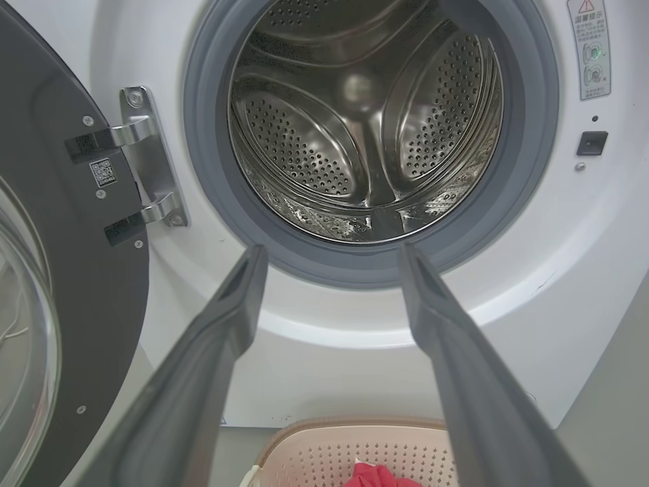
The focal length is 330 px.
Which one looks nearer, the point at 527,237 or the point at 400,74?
the point at 527,237

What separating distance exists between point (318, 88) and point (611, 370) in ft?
2.582

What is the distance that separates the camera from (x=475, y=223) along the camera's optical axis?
1.138ft

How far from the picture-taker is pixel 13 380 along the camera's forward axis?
0.259 meters

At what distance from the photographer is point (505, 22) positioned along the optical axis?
24.2cm

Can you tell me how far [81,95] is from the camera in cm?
24.7

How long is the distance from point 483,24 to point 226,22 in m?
0.217

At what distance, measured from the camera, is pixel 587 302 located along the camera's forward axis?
360 mm

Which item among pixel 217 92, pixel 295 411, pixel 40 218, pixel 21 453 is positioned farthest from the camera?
pixel 295 411

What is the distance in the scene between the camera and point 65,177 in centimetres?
24.9

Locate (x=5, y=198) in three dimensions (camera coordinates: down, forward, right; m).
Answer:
(-0.030, 0.221, -0.212)

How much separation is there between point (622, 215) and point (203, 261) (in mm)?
441

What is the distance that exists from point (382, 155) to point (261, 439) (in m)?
0.582

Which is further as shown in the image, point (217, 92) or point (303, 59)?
point (303, 59)

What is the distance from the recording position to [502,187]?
0.323m

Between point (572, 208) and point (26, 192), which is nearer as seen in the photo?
point (26, 192)

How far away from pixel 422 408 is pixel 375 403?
0.232 ft

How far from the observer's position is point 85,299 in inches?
11.07

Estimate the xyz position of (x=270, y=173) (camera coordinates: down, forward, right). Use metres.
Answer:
(-0.150, 0.715, -0.116)

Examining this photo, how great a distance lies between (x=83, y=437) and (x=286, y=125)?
586mm

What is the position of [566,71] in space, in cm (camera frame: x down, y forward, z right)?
(-14.3, 25.8, 20.1)

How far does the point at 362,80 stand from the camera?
620mm

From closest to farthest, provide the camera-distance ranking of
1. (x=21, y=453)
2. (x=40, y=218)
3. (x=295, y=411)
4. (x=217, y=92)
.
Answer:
(x=21, y=453) → (x=40, y=218) → (x=217, y=92) → (x=295, y=411)
